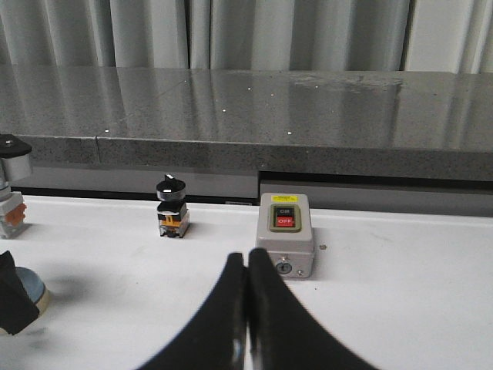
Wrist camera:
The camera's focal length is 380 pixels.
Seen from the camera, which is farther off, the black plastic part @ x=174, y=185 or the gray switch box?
the black plastic part

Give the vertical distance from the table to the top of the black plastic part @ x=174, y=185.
2.7 inches

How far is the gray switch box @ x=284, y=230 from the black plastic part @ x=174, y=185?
5.8 inches

